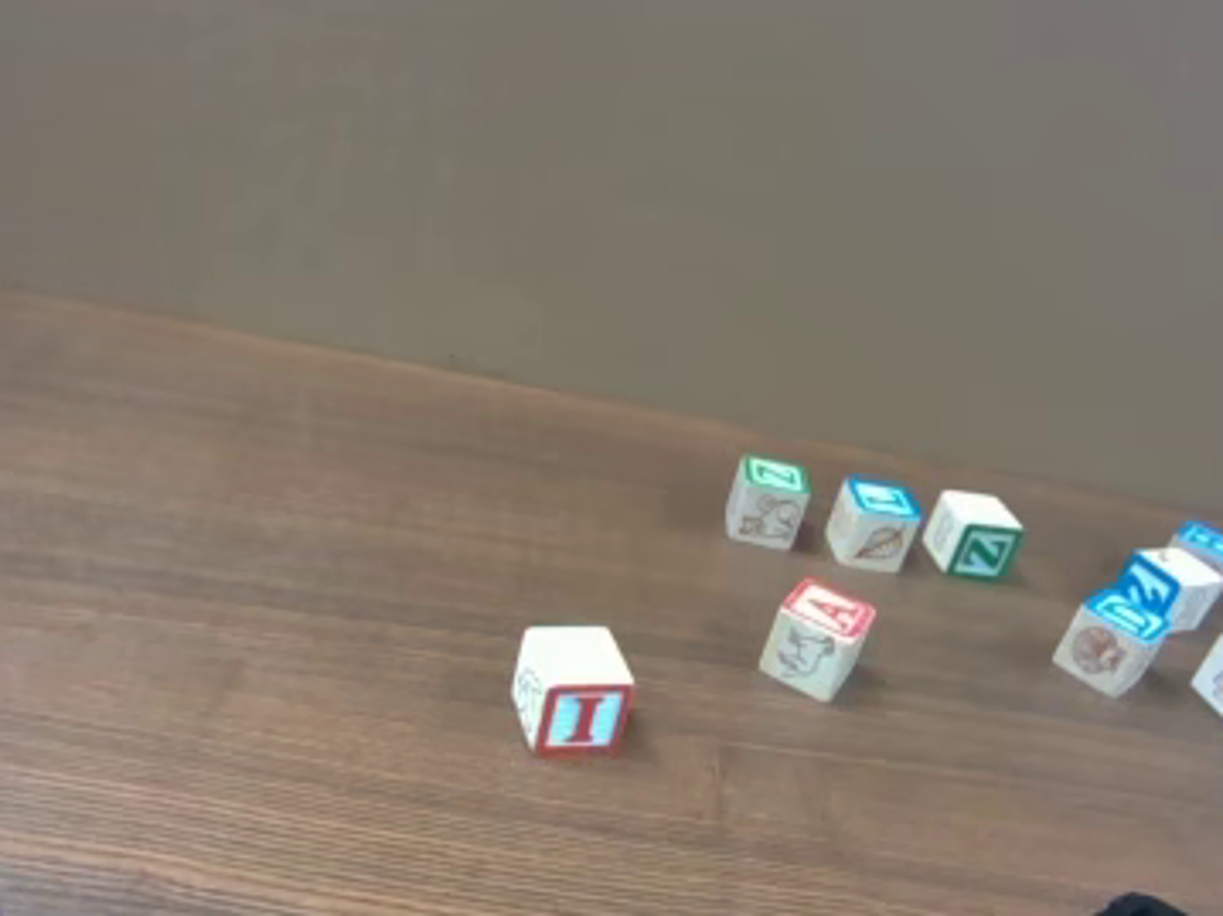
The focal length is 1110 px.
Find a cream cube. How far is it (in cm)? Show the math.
Position in the image: (819, 631)
Opposite edges: (793, 686), (839, 595)
Span in pixels = √((839 − 793)² + (686 − 595)²) = 102 px
Actual span ≈ 3.8 cm
Distance = focal length × actual span ÷ span in pixels = 1110 × 3.8 ÷ 102 = 41.4 cm
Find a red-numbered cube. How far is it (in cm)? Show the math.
Position in the image: (570, 675)
Opposite edges: (572, 628), (572, 754)
Span in pixels = 754 − 628 = 126 px
Actual span ≈ 4.1 cm
Distance = focal length × actual span ÷ span in pixels = 1110 × 4.1 ÷ 126 = 36.1 cm
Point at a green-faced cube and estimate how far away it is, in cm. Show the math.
Position in the image: (972, 539)
Opposite edges: (930, 519), (1015, 553)
Span in pixels = √((1015 − 930)² + (553 − 519)²) = 92 px
Actual span ≈ 4.2 cm
Distance = focal length × actual span ÷ span in pixels = 1110 × 4.2 ÷ 92 = 50.7 cm
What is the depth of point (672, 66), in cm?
53.4
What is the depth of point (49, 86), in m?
0.549
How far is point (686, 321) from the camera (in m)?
0.602
